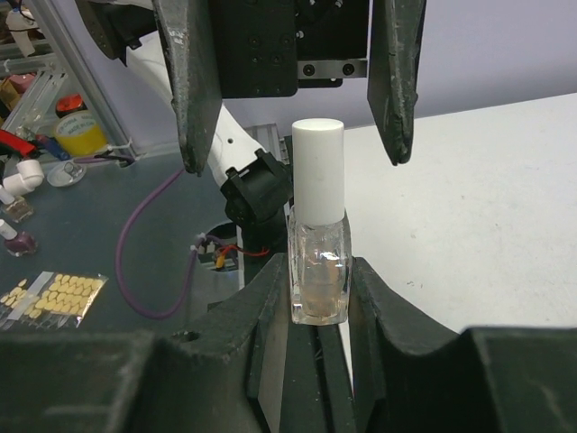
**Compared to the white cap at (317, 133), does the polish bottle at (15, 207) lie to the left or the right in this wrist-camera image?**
left

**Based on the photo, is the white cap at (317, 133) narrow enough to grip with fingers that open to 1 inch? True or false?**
true

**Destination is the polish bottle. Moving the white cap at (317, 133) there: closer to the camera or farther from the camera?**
farther

